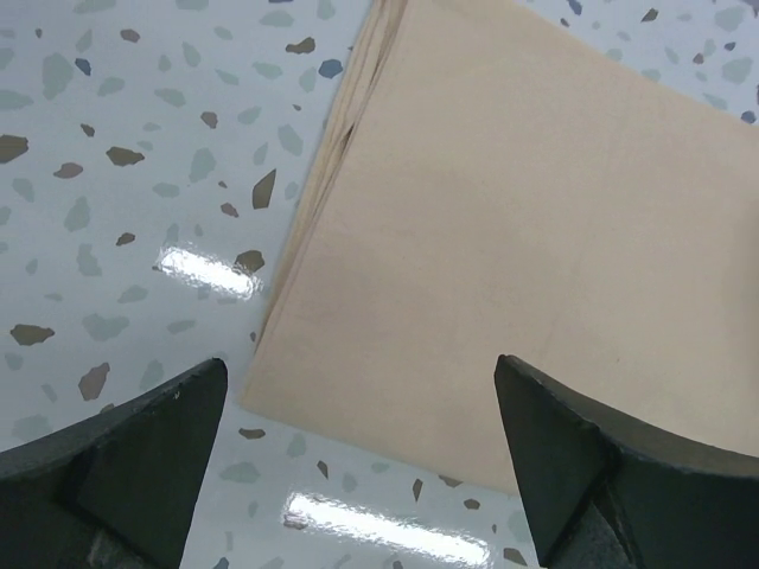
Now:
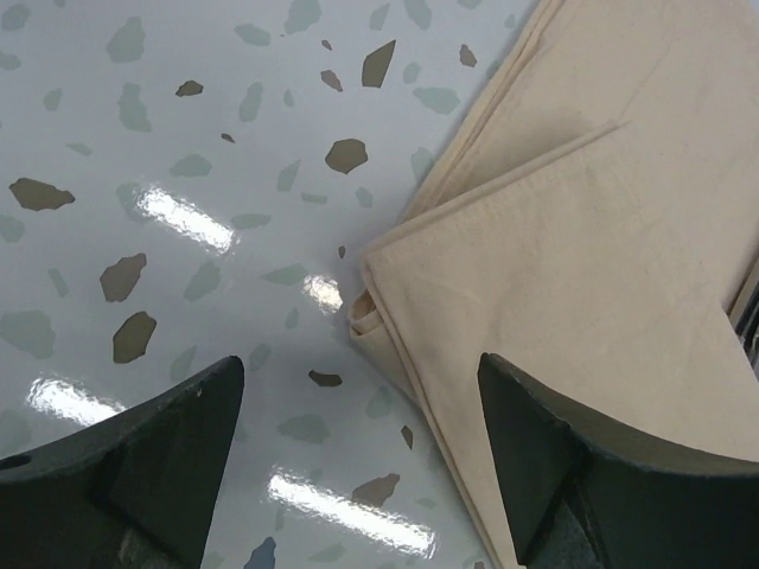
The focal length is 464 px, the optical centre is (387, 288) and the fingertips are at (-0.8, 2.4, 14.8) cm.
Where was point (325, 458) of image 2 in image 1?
[259, 493]
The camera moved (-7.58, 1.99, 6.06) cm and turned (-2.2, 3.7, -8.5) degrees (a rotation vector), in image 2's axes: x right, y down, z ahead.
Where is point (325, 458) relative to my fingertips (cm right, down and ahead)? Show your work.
Same point in image 1: (259, 493)
Lens distortion: small
Without the rotation = (259, 493) rotated by (2.2, -3.7, 8.5) degrees = (200, 453)
Disparity in x = 200 − 325 = -125 px
Pixels from centre = 200 − 387 = -187 px
Depth = (focal length × move right − pixels from centre × move ahead) / disparity = (464 × (-7.58) − (-187) × 6.06) / (-125) = (-3517.12 − (-1133.22)) / (-125) = -2383.9 / (-125) = 19.1 cm
Right of the camera = (x − centre x) × depth / focal length = (325 − 387) × 19.1 / 464 = -2.6 cm
Down from the camera = (y − centre y) × depth / focal length = (458 − 288) × 19.1 / 464 = 7.0 cm
From the fingertips = (right, down, depth) − fingertips = (-2.6, 7.0, 19.1) − (-0.8, 2.4, 14.8) = (-1.8, 4.6, 4.3) cm
Between the fingers? no
